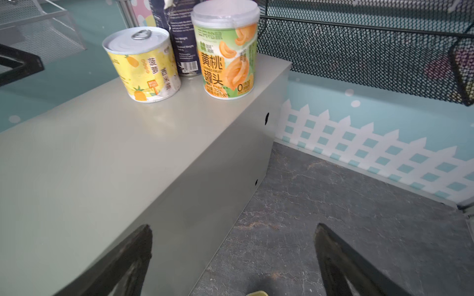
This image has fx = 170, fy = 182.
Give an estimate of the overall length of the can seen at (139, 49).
roughly 9.7 cm
